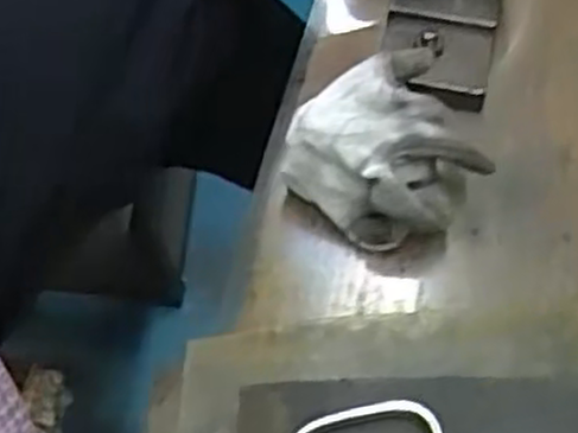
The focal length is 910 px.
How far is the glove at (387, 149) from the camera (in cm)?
46.1
